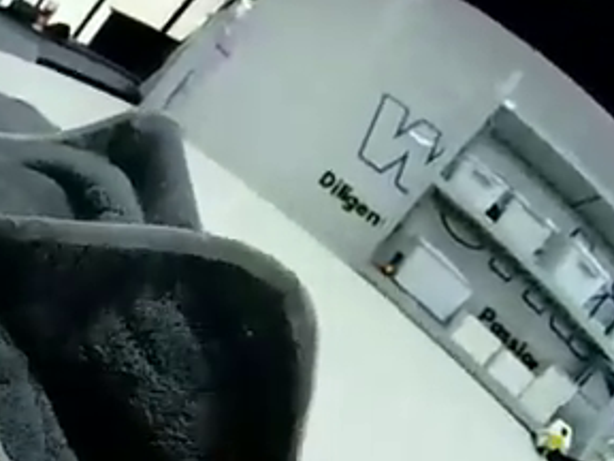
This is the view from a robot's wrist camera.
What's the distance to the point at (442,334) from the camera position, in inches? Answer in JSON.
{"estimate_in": 82.4}

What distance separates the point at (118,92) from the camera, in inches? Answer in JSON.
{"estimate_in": 103.5}

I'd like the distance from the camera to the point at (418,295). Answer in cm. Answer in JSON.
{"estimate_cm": 234.5}

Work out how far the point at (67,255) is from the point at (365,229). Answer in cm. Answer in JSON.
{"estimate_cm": 272.6}

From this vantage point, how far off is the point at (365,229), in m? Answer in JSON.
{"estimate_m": 2.816}

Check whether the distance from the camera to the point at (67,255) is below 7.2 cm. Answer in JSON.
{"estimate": false}

